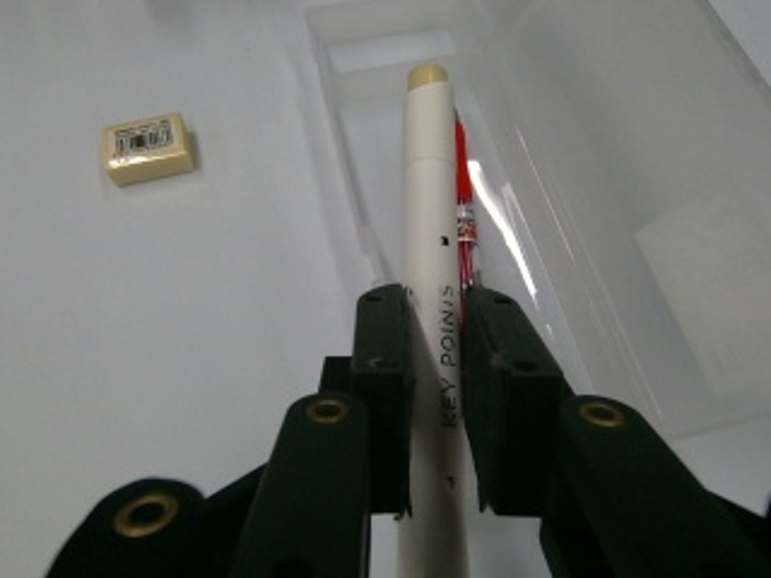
Q: What's your best estimate of how long the eraser located at (148, 152) is? A rough figure will do.
A: approximately 3 centimeters
Q: Could you estimate how far the white pen located at (432, 533) is from the camera? A rough figure will do.
A: approximately 8 centimeters
Q: Does the eraser located at (148, 152) measure less than 5 centimeters from side to side? Return a boolean.
A: true
Q: Say how far the eraser located at (148, 152) is from the white pen located at (432, 533). A rough figure will do.
A: approximately 19 centimeters
